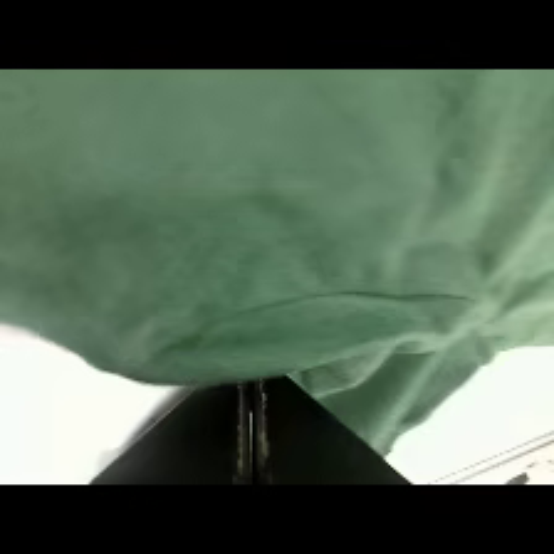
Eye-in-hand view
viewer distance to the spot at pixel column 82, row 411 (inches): 6.7
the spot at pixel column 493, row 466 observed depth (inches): 17.9
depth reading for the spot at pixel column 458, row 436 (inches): 14.4
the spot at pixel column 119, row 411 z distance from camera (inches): 7.0
